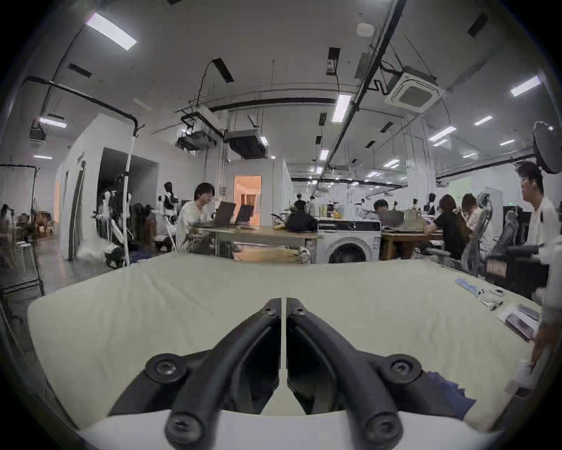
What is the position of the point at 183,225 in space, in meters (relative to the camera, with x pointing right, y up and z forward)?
(-1.010, 0.000, 1.536)

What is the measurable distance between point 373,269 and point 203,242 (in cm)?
152.3

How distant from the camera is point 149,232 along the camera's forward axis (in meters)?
3.532

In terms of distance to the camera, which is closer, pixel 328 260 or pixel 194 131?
pixel 328 260

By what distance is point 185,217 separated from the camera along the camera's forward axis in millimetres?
1515

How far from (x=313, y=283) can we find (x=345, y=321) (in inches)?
11.47

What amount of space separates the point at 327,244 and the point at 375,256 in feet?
1.561

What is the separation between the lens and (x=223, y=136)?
5.074 meters

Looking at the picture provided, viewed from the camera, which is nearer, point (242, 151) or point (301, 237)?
point (301, 237)

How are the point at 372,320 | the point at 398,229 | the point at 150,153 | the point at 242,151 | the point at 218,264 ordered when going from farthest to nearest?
the point at 242,151
the point at 150,153
the point at 398,229
the point at 218,264
the point at 372,320

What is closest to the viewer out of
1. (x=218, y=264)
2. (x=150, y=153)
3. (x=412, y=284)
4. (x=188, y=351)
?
(x=188, y=351)

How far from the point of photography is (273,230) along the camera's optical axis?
1368mm

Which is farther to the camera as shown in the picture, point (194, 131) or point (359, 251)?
point (194, 131)

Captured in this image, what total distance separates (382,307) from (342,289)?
0.195m

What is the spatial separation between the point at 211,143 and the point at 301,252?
221.12 inches

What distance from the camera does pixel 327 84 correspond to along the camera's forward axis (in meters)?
3.045

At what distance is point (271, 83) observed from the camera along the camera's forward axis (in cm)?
325.7

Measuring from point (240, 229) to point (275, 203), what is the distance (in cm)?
494.5

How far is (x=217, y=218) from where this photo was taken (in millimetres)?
1209

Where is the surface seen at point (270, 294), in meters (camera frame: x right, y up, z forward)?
(-0.039, -0.255, 0.580)

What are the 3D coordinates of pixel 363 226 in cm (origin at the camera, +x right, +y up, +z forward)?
(69.6, -0.5, 131.5)

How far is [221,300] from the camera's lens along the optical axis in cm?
50.8

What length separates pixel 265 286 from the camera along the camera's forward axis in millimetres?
657
